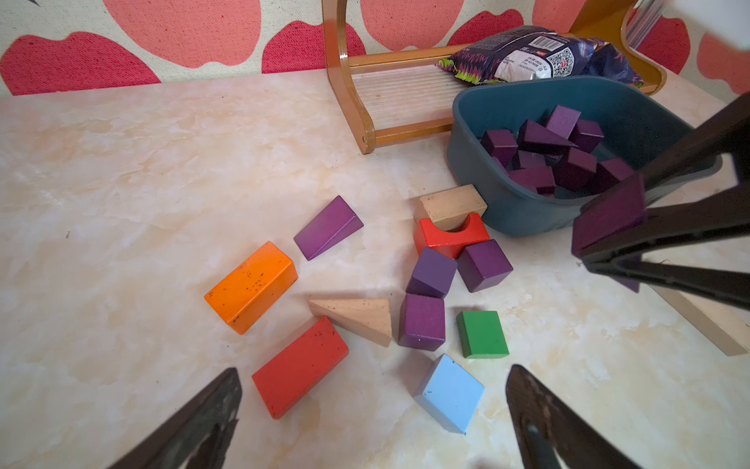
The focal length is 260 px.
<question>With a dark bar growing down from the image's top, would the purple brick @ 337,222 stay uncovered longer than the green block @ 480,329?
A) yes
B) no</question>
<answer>B</answer>
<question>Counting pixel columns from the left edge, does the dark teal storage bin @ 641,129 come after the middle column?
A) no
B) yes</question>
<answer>B</answer>
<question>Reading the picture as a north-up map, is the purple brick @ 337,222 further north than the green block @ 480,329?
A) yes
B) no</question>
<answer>A</answer>
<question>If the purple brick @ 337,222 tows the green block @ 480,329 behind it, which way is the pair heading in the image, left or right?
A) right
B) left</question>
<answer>B</answer>
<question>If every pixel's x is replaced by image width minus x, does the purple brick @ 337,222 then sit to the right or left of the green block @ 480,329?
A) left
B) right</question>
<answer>B</answer>
